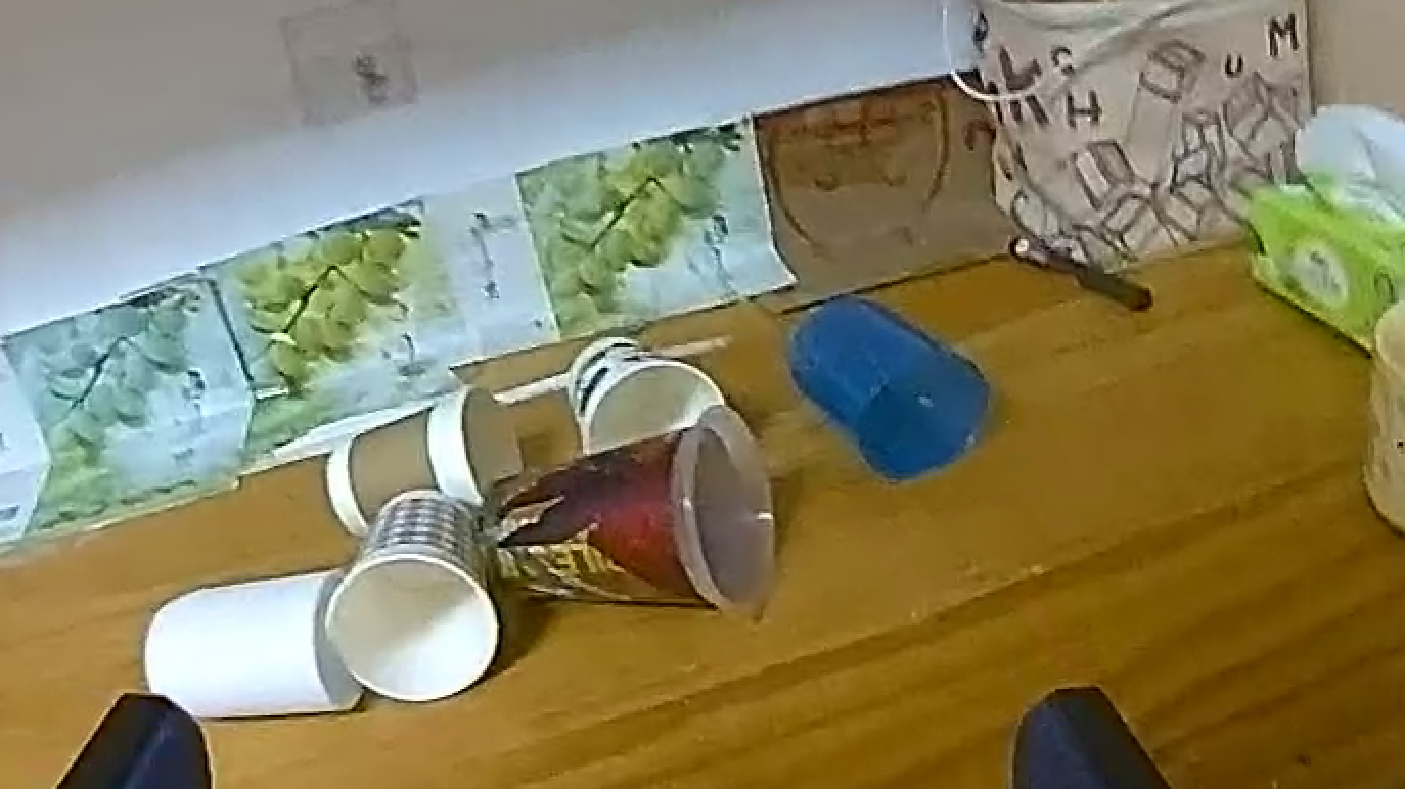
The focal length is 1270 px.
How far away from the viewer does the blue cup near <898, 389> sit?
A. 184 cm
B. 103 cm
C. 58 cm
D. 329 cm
C. 58 cm
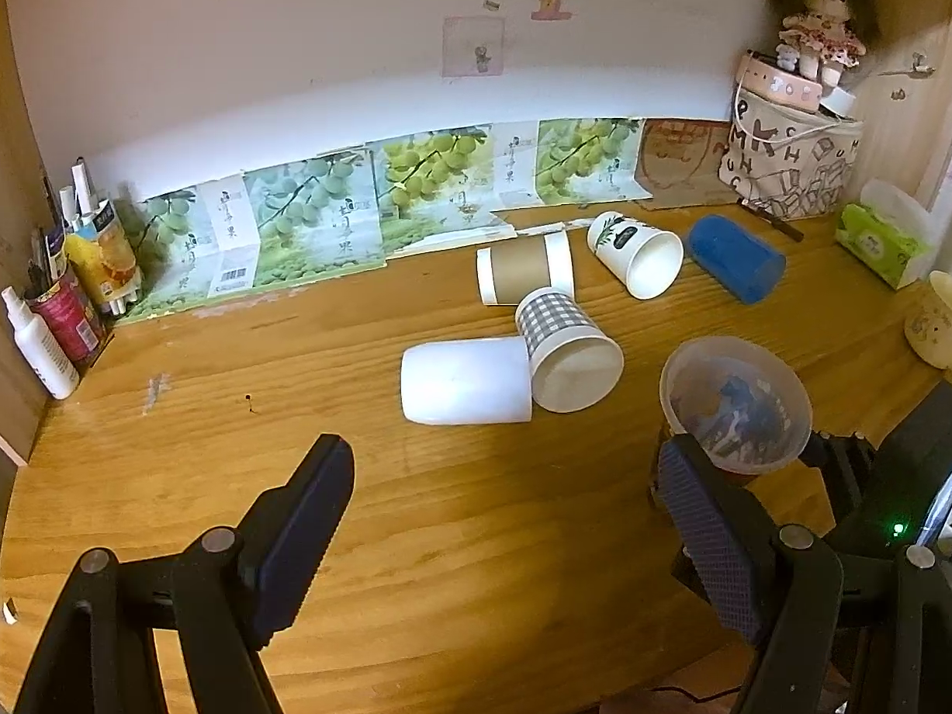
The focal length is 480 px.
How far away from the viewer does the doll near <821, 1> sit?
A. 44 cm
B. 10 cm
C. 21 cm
A. 44 cm
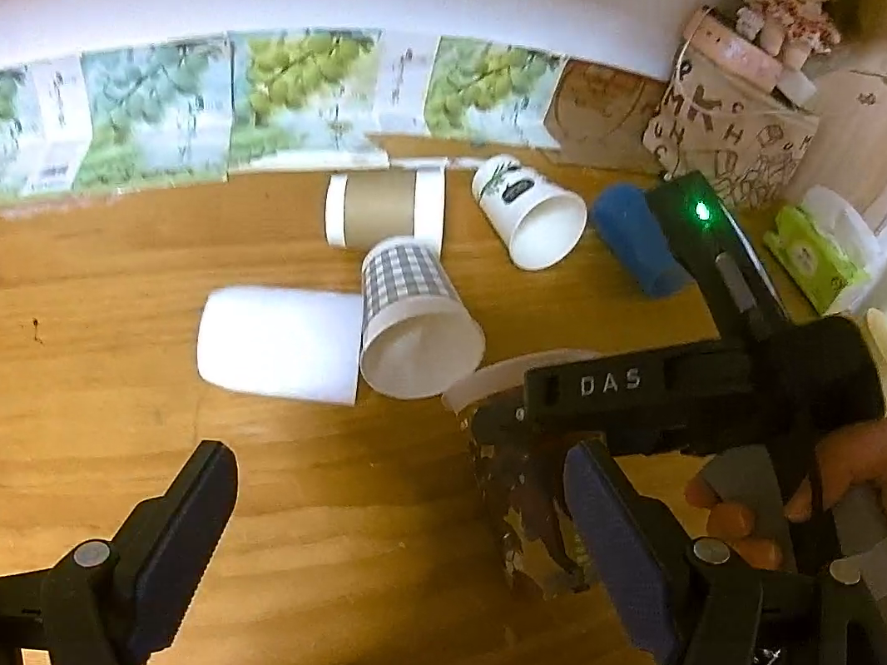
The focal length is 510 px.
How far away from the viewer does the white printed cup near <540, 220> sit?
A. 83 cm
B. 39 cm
B. 39 cm
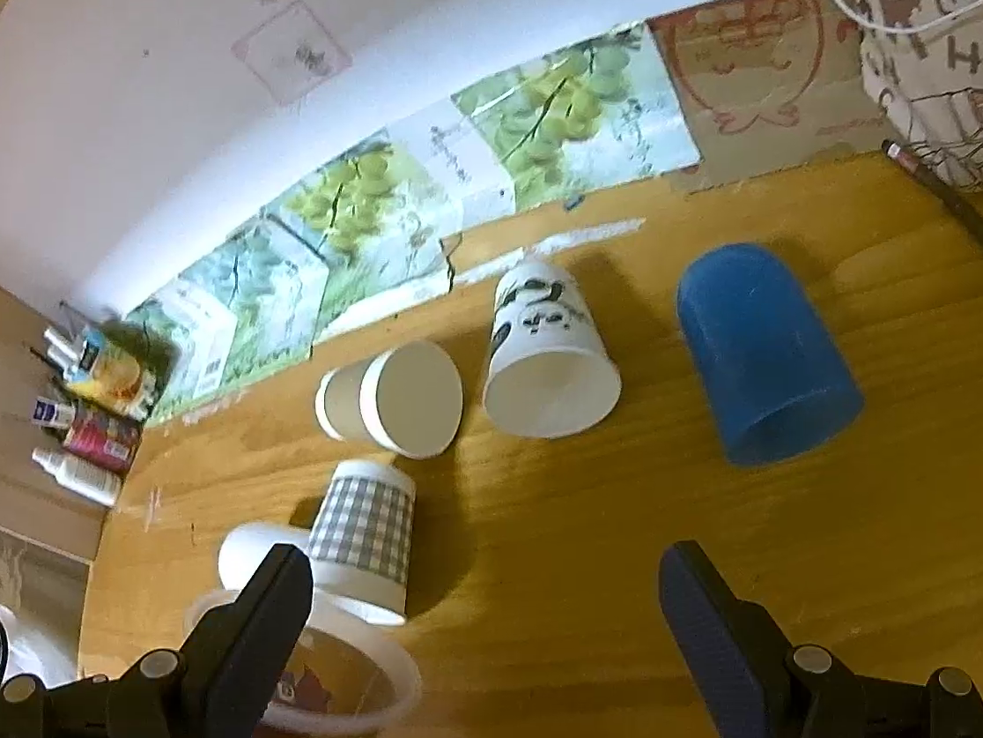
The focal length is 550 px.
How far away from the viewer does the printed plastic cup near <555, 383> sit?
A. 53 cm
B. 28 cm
B. 28 cm
